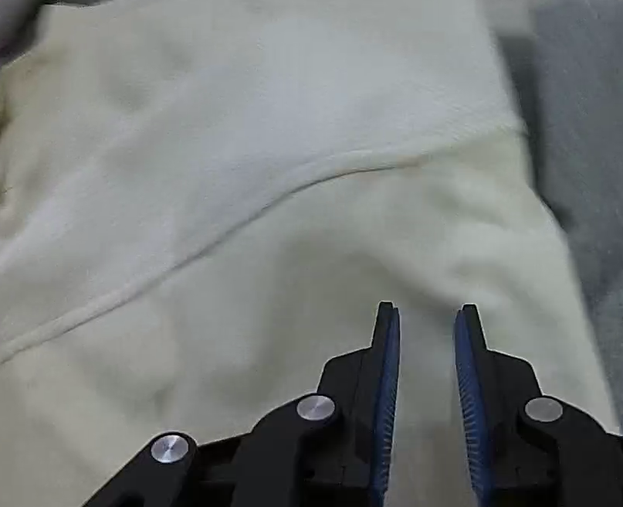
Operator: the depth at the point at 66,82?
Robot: Depth: 0.182 m.
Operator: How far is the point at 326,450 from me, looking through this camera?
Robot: Approximately 0.070 m.
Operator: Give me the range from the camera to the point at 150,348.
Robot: Somewhere near 0.154 m.
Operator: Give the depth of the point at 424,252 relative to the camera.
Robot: Close to 0.112 m.
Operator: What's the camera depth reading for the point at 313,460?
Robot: About 0.068 m.
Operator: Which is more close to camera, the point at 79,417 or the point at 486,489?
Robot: That's the point at 486,489.
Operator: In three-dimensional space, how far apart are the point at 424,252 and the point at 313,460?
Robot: That's roughly 0.061 m.
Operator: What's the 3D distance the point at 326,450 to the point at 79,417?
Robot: 0.149 m or so.
